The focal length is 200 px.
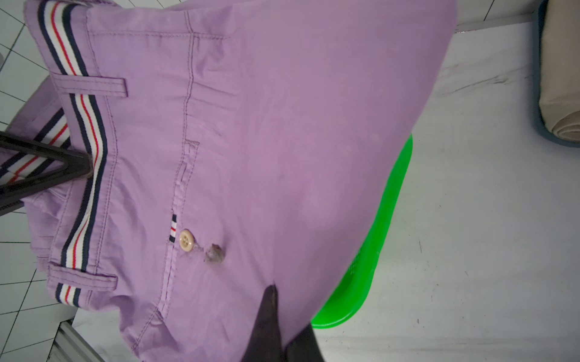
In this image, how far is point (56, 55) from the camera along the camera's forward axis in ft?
0.460

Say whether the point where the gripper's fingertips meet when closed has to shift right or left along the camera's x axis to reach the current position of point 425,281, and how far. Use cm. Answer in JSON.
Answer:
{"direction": "right", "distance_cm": 18.2}

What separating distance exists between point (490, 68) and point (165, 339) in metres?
0.506

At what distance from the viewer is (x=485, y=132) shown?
0.915 ft

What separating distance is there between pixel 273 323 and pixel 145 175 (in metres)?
0.160

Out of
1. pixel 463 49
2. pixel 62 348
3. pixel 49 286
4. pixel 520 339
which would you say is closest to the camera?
pixel 49 286

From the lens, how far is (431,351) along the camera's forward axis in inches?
9.57

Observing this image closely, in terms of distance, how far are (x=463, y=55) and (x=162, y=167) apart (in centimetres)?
44.5

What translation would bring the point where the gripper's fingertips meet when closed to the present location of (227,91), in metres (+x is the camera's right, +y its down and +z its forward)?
(-0.040, -0.108, 0.044)

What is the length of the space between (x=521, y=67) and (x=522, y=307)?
11.58 inches

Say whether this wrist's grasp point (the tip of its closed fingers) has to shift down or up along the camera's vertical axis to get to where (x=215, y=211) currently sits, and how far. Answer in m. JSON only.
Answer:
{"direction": "up", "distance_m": 0.029}

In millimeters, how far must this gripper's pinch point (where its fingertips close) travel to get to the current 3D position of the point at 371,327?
250

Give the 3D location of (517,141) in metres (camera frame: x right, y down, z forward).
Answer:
(0.302, -0.048, 0.262)

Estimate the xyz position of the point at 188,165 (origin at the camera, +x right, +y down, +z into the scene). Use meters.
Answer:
(-0.075, -0.012, 0.160)

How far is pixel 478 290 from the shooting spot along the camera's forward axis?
0.790ft

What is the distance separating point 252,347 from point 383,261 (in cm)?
27.4

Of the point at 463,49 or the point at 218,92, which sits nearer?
the point at 218,92

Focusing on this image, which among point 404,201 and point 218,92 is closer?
point 218,92

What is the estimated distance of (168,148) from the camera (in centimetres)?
16.3

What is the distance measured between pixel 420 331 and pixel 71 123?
0.409m

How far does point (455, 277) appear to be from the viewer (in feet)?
0.825

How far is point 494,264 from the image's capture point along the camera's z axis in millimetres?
241

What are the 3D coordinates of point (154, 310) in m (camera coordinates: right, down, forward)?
(-0.111, 0.103, 0.173)

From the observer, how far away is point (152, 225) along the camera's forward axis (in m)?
0.173

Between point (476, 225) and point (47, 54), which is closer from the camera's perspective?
point (47, 54)

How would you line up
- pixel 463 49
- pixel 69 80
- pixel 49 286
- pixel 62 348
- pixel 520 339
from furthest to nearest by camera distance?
pixel 62 348 → pixel 463 49 → pixel 520 339 → pixel 49 286 → pixel 69 80

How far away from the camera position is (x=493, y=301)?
0.233 meters
